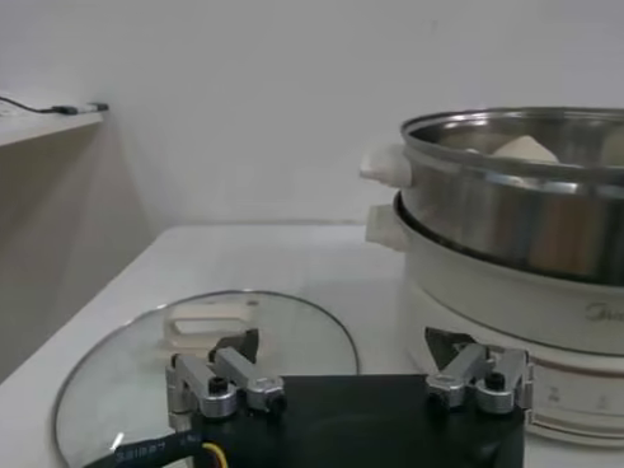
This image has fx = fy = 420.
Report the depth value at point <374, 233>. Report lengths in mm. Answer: 395 mm.
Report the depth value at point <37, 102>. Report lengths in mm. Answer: 739 mm.
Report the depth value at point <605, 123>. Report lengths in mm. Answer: 431 mm.
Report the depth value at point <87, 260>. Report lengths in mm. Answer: 844 mm.
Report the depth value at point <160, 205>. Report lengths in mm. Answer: 784 mm.
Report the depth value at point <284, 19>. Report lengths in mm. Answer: 646 mm.
